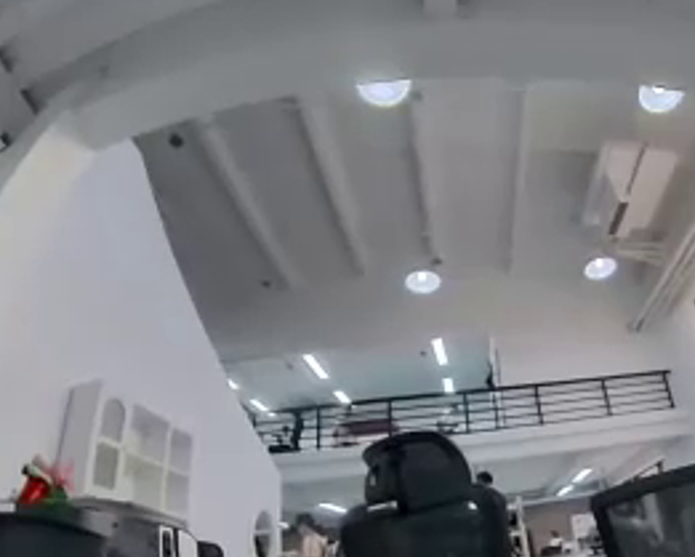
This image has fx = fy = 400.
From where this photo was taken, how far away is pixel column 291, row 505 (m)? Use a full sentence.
Pixel column 291, row 505 lies at roughly 5.712 m from the camera.

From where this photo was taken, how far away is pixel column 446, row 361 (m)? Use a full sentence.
Pixel column 446, row 361 lies at roughly 6.461 m from the camera.

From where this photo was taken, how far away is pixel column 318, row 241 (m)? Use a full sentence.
Pixel column 318, row 241 lies at roughly 6.617 m from the camera.

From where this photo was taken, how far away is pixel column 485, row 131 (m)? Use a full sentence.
Pixel column 485, row 131 lies at roughly 4.980 m from the camera.

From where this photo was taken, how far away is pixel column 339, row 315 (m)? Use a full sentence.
Pixel column 339, row 315 lies at roughly 6.918 m from the camera.

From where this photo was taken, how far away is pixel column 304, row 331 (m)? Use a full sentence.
Pixel column 304, row 331 lies at roughly 6.933 m from the camera.

